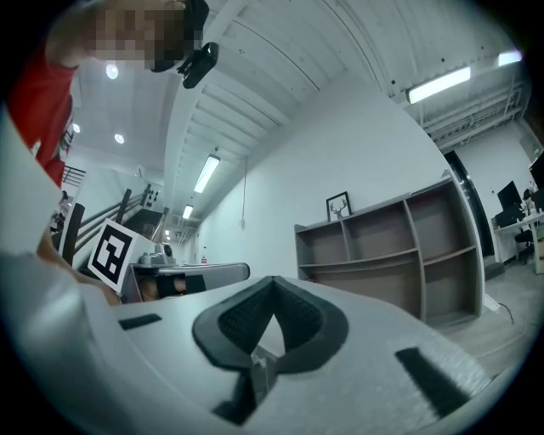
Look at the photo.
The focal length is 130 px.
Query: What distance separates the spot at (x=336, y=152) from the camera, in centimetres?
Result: 85.6 cm
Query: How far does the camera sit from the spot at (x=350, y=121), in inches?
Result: 30.9 in
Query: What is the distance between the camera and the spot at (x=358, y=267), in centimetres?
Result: 58.0 cm
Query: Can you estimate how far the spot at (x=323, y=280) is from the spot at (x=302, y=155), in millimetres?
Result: 1052 mm
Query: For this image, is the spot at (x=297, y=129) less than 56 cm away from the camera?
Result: No
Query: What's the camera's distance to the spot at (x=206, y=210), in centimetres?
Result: 369.4 cm
